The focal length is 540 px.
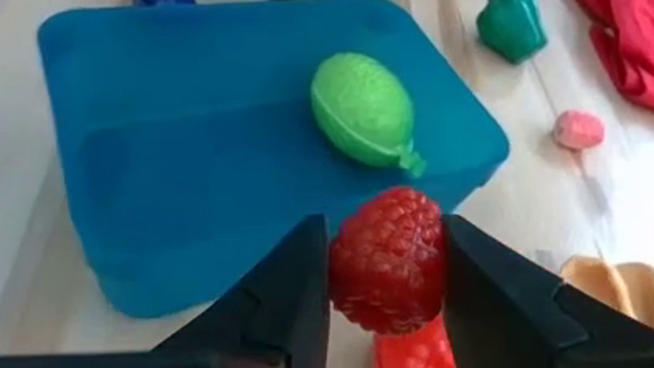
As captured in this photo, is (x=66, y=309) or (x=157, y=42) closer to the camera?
(x=66, y=309)

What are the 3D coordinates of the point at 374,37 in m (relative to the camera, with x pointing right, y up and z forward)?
(0.028, 0.086, 0.309)

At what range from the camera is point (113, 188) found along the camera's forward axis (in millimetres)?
256

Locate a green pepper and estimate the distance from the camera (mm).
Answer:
(512,22), 388 mm

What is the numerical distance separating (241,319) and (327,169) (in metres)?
0.229

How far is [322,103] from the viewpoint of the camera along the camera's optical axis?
282 millimetres

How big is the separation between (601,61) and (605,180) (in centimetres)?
15.1

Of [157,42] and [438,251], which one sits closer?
[438,251]

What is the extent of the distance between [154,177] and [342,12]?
0.435ft

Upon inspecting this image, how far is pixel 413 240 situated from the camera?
0.097m

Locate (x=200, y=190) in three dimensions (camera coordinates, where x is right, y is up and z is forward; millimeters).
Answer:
(-62, -3, 267)

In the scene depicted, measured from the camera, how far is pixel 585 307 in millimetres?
69

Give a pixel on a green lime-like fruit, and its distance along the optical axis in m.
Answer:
(364,108), 0.273 m

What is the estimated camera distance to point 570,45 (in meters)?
0.452

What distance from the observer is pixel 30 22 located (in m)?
0.310

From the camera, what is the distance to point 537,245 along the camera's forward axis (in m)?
0.300

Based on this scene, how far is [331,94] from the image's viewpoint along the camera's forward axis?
0.278 m

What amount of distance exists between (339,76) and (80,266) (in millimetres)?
150

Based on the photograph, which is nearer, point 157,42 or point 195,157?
point 157,42

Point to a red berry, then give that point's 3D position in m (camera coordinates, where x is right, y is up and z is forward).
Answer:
(387, 256), at (0.011, -0.013, 0.095)
